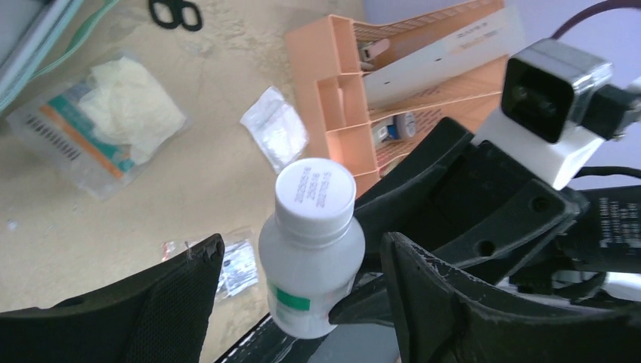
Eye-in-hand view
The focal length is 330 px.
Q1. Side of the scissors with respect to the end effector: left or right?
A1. left

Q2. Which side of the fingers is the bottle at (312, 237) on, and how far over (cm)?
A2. right 0.3 centimetres

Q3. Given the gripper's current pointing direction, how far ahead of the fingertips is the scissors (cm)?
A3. 30.4 centimetres

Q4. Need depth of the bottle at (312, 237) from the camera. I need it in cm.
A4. 11.6 centimetres

